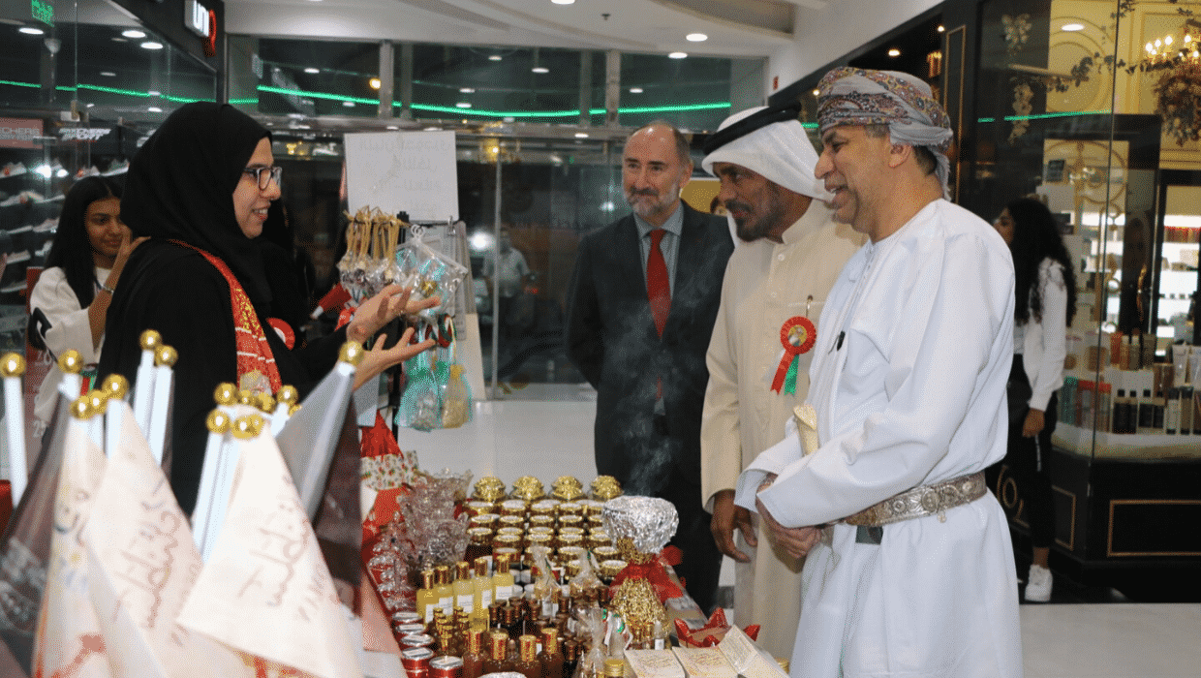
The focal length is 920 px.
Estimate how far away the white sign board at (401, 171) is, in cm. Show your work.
Opposite edges: (345, 176), (457, 176)
Actual size ≈ 33.9 cm
Apparent size = 457 - 345 = 112 px
Depth = focal length * actual size / apparent size = 920 * 33.9 / 112 = 278.5 cm
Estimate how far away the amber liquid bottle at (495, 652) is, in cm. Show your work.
Opposite edges: (494, 630), (498, 672)
Actual size ≈ 7.1 cm
Apparent size = sqrt((498 - 494)^2 + (672 - 630)^2) = 42 px
Depth = focal length * actual size / apparent size = 920 * 7.1 / 42 = 155.5 cm
